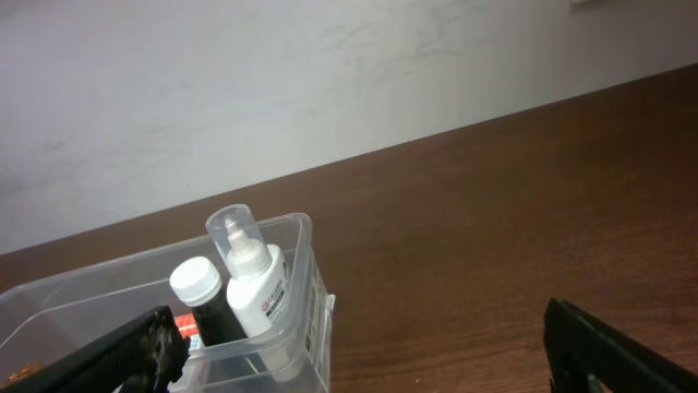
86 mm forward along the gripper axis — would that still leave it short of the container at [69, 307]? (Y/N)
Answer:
Y
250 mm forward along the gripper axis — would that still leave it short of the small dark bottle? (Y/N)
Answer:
N
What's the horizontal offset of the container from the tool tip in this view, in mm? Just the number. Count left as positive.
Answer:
+292
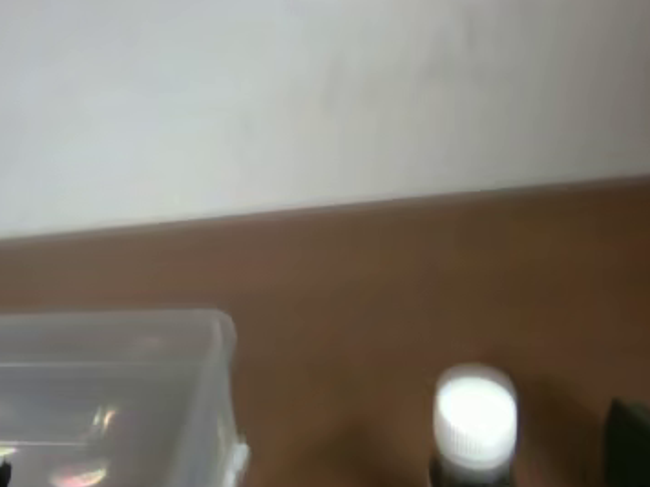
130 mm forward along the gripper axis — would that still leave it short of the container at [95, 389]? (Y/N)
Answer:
Y
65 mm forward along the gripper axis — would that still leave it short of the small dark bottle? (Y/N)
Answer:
Y
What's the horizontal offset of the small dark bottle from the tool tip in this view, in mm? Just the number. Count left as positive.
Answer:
-76
